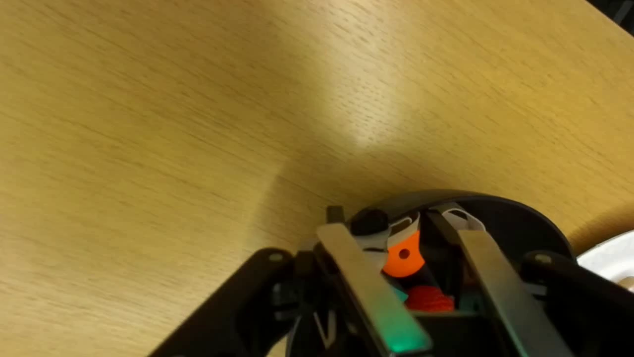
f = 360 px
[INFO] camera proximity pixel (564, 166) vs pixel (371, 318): Pixel (371, 318).
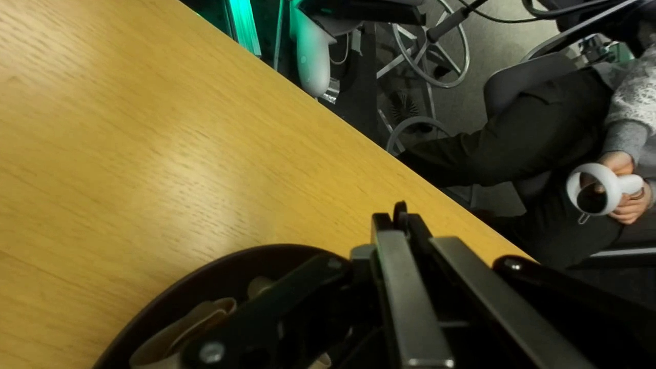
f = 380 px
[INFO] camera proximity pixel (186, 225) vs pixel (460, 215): Pixel (186, 225).
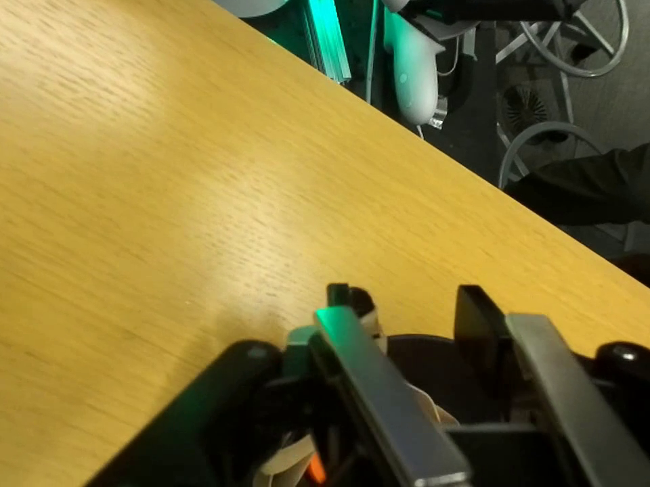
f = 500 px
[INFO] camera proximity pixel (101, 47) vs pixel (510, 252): Pixel (101, 47).
